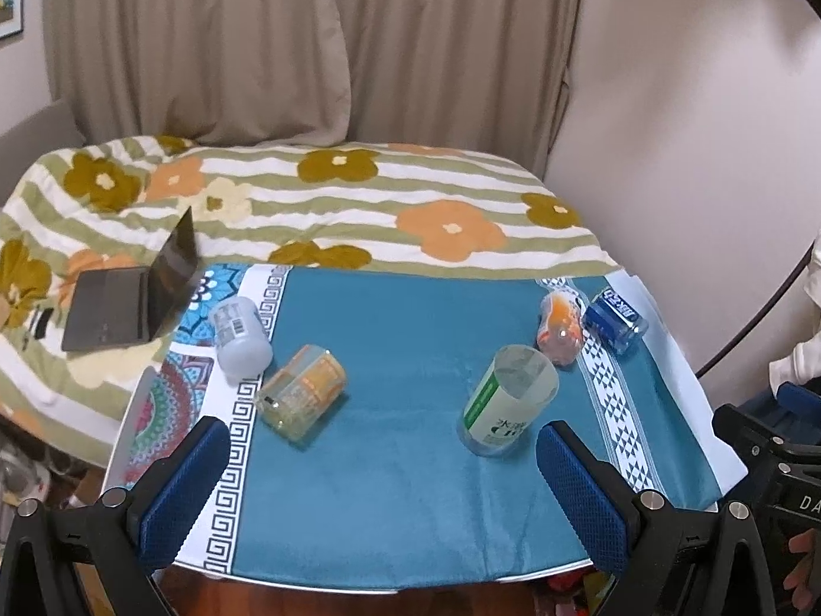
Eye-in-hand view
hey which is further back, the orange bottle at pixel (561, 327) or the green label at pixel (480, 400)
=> The more distant is the orange bottle.
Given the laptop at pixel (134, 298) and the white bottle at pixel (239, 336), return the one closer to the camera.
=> The white bottle is the nearer one.
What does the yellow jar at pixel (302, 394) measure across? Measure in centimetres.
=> 5.9cm wide.
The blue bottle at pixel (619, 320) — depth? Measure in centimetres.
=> 42.3cm or so.
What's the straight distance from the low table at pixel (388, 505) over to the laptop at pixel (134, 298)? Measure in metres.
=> My estimate is 0.737m.
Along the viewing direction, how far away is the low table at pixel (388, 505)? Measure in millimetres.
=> About 302mm from the camera.
